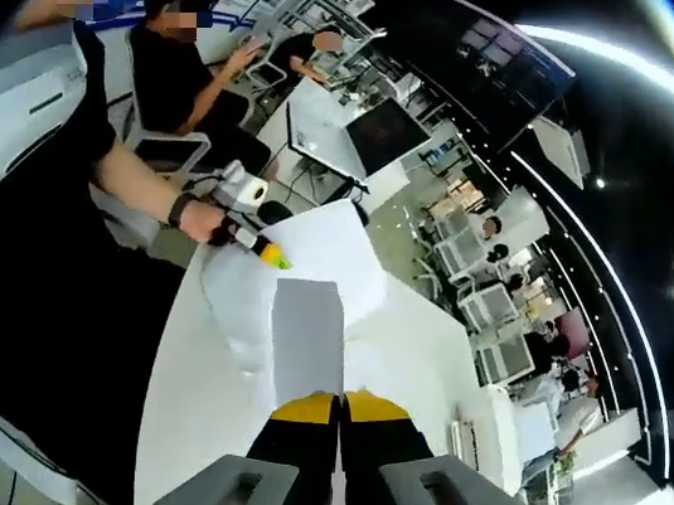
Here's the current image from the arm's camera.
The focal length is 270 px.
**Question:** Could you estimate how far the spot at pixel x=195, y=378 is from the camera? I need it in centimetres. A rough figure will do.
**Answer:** 30 cm

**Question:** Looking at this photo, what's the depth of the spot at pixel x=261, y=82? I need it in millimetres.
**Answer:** 2032 mm

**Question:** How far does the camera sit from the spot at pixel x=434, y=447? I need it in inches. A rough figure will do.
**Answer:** 21 in

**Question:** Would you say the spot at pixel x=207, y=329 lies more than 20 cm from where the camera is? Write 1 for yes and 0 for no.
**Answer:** 1

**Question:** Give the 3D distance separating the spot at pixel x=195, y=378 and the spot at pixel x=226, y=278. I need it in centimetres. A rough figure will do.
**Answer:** 17 cm

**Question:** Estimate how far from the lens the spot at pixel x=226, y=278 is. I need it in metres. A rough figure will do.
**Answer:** 0.41 m

